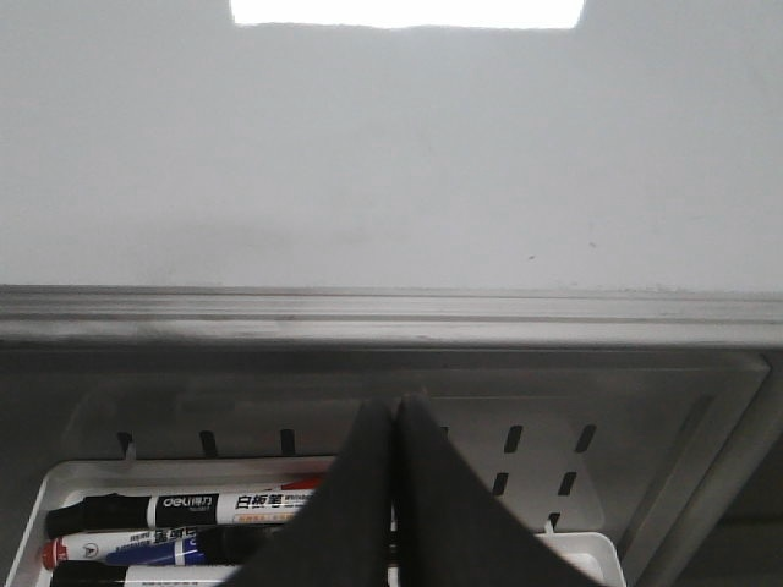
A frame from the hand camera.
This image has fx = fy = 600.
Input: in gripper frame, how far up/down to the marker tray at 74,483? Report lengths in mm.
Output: The gripper should go 135 millimetres down.
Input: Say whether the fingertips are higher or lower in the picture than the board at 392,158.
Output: In the picture, the fingertips appear lower than the board at 392,158.
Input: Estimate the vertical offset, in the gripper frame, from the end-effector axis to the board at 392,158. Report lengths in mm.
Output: It's 37 millimetres up.
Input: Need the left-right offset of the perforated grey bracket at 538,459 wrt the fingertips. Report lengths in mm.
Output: 80 millimetres right, more or less.
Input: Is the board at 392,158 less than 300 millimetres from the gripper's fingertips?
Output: Yes
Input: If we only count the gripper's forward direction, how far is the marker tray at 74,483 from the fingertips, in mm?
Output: That'd be 156 millimetres.
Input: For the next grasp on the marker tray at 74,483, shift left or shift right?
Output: For the marker tray at 74,483, it's left.
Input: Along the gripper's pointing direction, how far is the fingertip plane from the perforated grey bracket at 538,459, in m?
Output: That'd be 0.174 metres.
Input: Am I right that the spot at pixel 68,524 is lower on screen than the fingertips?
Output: Yes.
